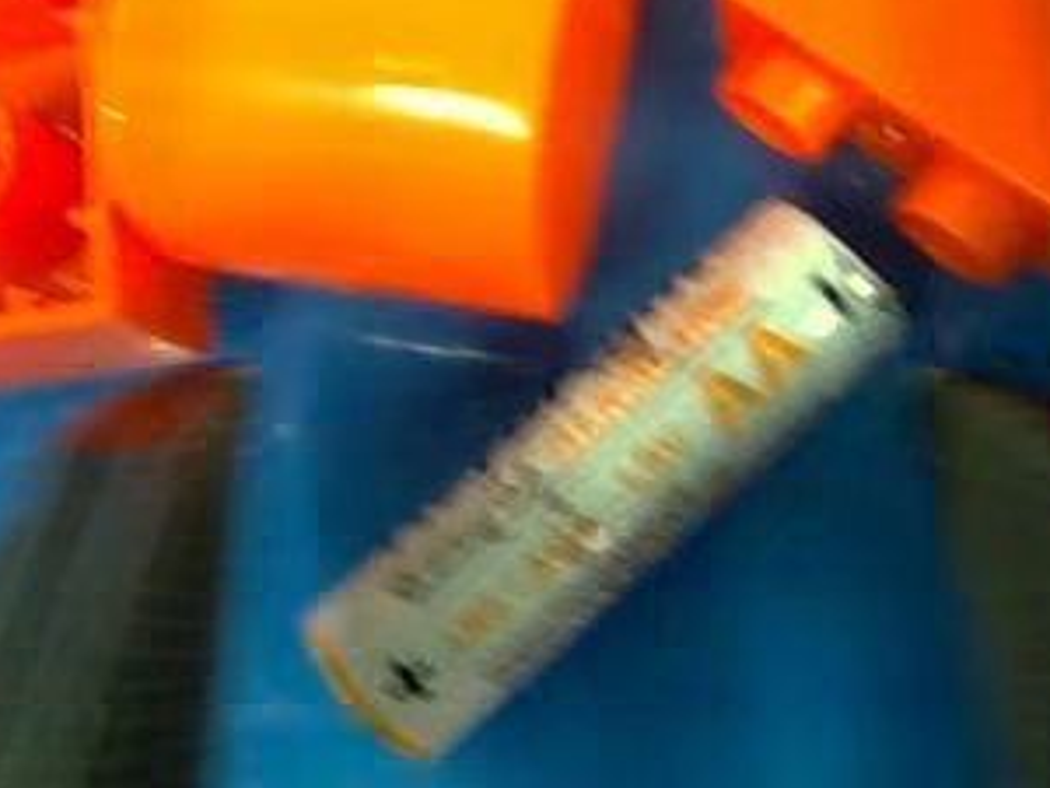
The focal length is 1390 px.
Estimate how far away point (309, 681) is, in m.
0.113
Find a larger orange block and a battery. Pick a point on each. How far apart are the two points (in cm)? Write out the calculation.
Larger orange block: at (362, 57), depth ≈ 9.1 cm
Battery: at (768, 330), depth ≈ 9.8 cm
Offset across the image ≈ 3.4 cm
Depth offset = 9.8 - 9.1 = 0.7 cm
Distance = sqrt(offset across the image^2 + depth offset^2) = sqrt(3.4^2 + 0.7^2) = 3.5 cm
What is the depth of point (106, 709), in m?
0.066
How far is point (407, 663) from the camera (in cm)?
10.0
